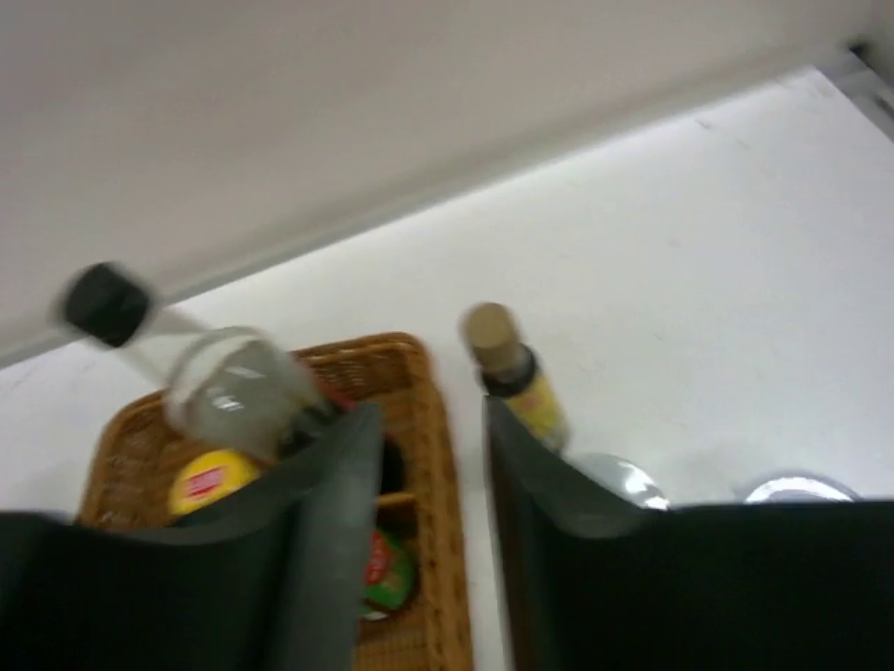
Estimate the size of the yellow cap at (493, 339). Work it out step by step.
Physical size: about 3.7 cm
Edge pixels: (479, 304), (505, 370)
Size in pixels = sqrt((505 - 479)^2 + (370 - 304)^2) = 71 px
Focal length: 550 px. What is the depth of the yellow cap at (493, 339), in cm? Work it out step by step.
Distance = focal length * physical size / size in pixels = 550 * 3.7 / 71 = 28.7 cm
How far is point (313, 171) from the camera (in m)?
0.550
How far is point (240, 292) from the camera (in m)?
0.584
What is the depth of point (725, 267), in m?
0.422
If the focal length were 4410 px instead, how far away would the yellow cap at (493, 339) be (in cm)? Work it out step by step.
Distance = focal length * physical size / size in pixels = 4410 * 3.7 / 71 = 229.8 cm
